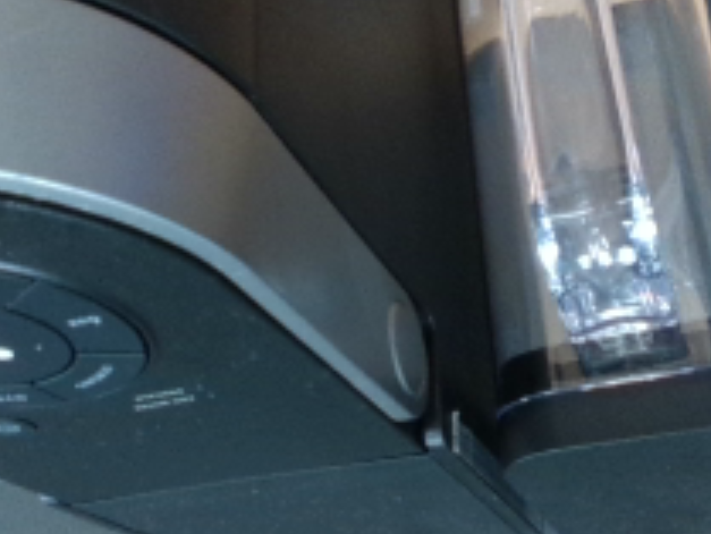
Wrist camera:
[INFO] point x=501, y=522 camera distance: 32.8 cm
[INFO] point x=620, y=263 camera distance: 25.6 cm
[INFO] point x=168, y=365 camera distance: 20.3 cm
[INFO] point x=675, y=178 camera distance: 26.8 cm
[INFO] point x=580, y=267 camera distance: 25.6 cm
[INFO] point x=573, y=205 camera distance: 25.3 cm
